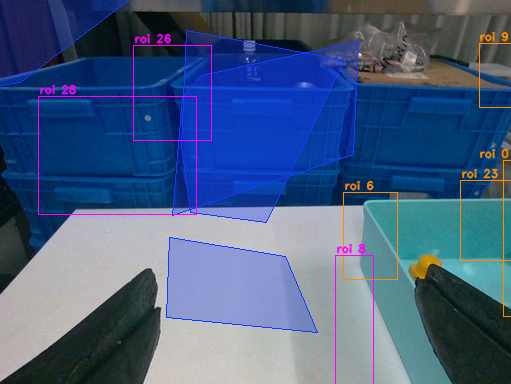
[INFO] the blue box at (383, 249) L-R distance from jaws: right: 128mm
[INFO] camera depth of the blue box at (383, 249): 363mm
